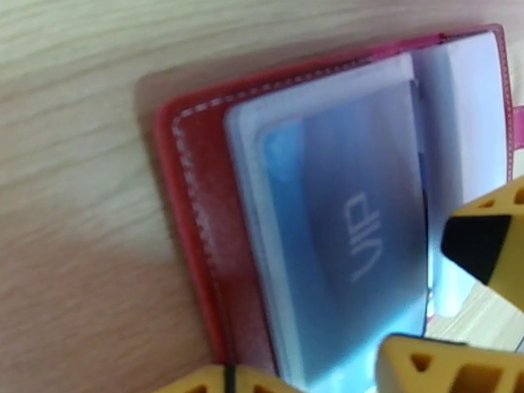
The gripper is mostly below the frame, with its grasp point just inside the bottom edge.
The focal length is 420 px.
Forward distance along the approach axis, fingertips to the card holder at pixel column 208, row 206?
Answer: 1.0 cm
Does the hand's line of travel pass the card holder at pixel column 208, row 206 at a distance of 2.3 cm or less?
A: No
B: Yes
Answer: A
